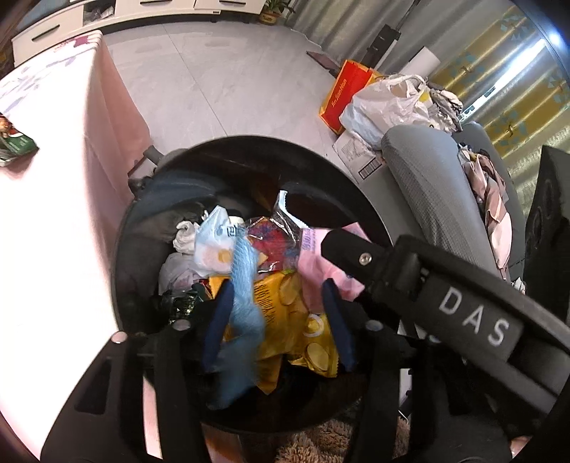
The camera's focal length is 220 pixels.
In this image, the surface at (328,52) is behind the surface at (447,210) by roughly 1.133 m.
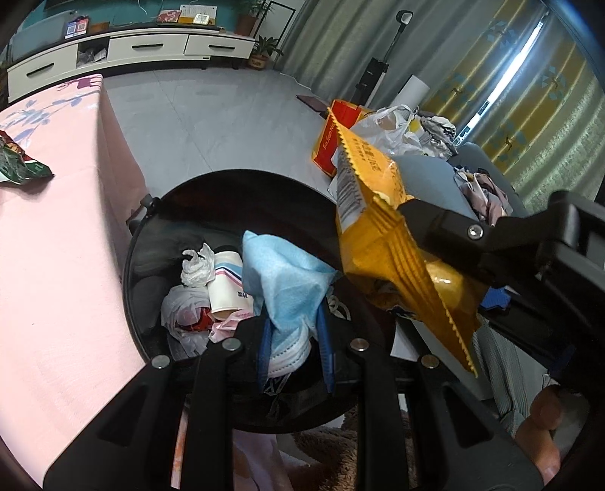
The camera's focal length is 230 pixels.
In this image, the surface at (470,163) is behind the surface at (198,214) by roughly 0.633 m.
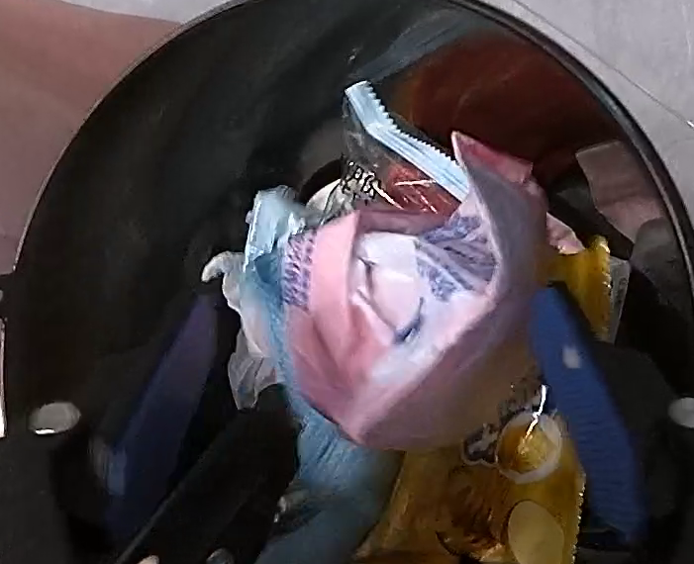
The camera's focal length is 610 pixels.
In this image, the surface at (459,497) is behind the surface at (623,431) by roughly 0.104 m.
